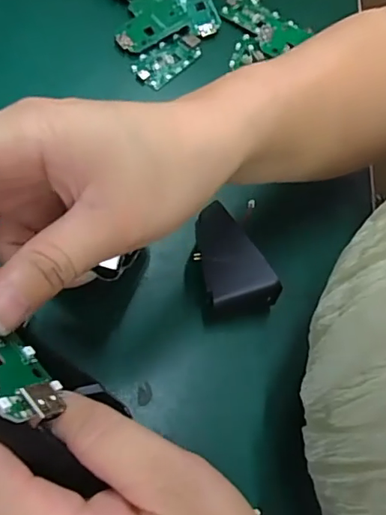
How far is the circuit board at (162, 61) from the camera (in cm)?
40.3
